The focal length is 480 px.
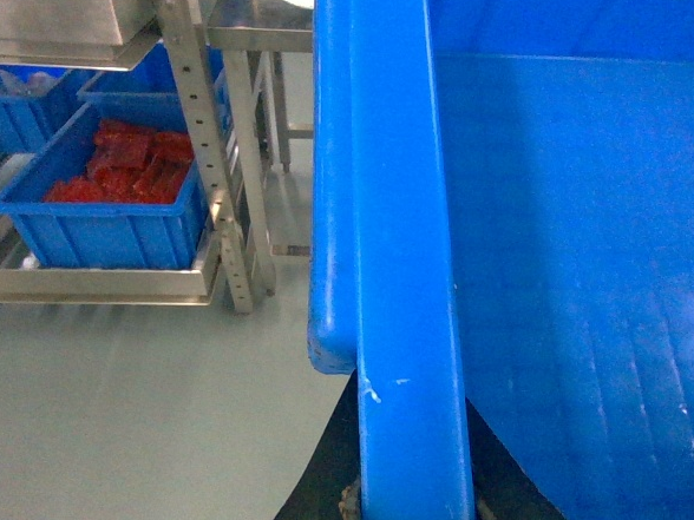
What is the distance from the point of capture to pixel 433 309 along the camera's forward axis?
7.0cm

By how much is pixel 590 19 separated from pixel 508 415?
23.9 centimetres

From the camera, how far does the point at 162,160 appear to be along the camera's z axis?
117.8cm

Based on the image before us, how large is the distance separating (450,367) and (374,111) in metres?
0.044

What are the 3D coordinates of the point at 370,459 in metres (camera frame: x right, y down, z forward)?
(0.003, 0.027, 0.064)

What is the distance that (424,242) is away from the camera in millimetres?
73

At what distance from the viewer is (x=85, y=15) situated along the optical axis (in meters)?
0.556

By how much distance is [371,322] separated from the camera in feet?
0.227

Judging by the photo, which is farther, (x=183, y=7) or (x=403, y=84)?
(x=183, y=7)

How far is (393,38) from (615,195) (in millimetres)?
225

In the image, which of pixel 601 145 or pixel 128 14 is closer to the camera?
pixel 601 145

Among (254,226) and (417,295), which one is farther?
(254,226)

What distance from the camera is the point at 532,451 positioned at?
0.212 meters

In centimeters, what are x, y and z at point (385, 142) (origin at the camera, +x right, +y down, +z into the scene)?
(0.6, -1.9, 7.9)

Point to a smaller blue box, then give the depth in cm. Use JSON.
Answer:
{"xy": [111, 223], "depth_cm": 93.1}

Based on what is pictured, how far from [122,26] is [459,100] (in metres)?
0.482

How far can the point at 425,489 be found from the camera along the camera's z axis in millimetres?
61

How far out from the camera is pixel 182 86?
82.6 cm
